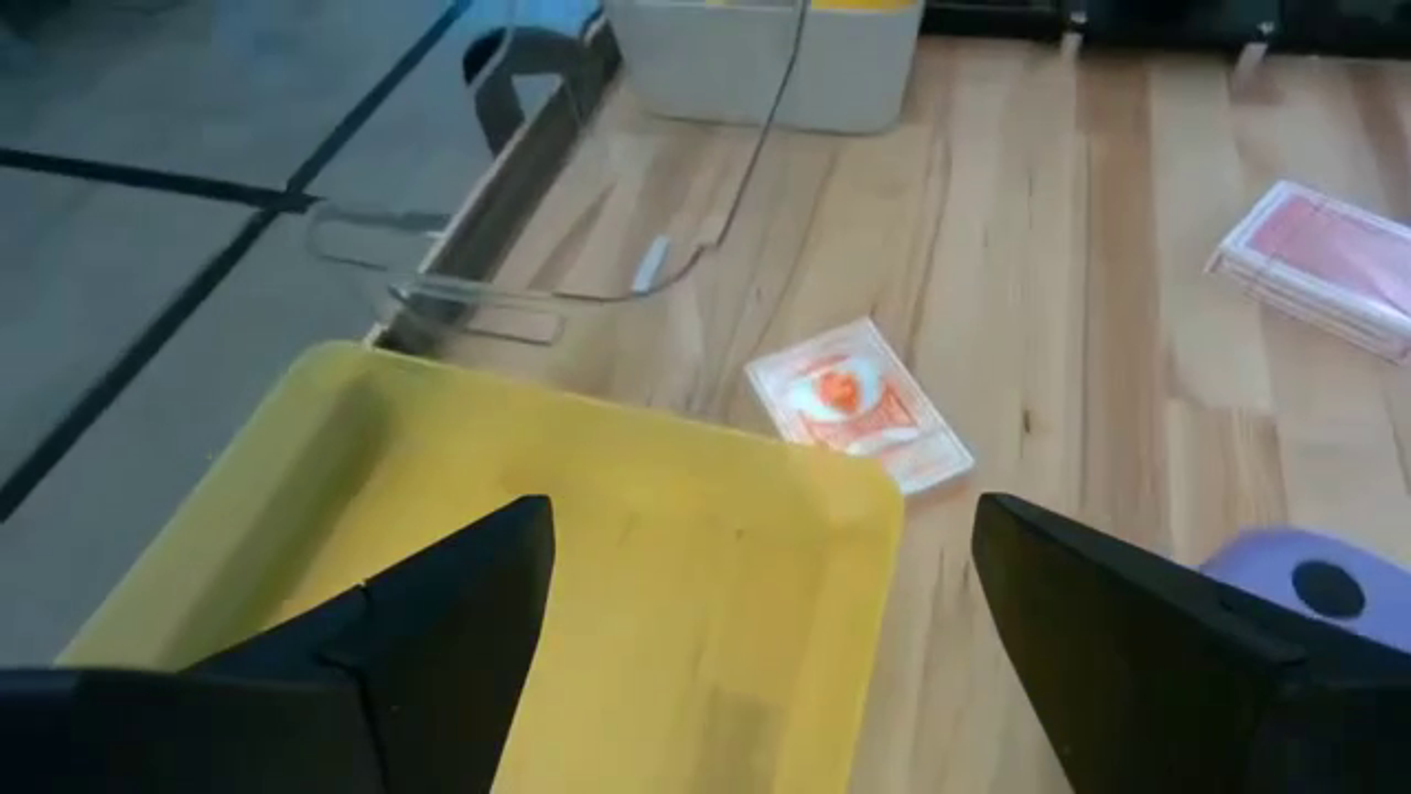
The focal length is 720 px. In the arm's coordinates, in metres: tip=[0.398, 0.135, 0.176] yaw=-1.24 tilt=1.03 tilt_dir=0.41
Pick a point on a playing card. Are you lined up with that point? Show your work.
Playing card: pixel (845, 400)
Where the gripper would land, going straight down: (809, 778)
Offset right in the picture ~ 0.029 m
Offset up in the picture ~ 0.146 m
Picture right, in the arm's axes = (cos(yaw), sin(yaw)) = (cos(-1.24), sin(-1.24)) = (0.325, -0.946)
Picture up, in the arm's axes = (-sin(yaw), cos(yaw)) = (0.946, 0.325)
Move = offset right * picture right + offset up * picture up = 0.029 * (0.325, -0.946) + 0.146 * (0.946, 0.325) = (0.148, 0.020) m
Goal = tip + move = (0.398, 0.135) + (0.148, 0.020) = (0.546, 0.155) m
Distance to move = sqrt(0.148**2 + 0.020**2) = 0.149 m
Lined up (within 0.02 m)? 0.149 >= 0.02, so no
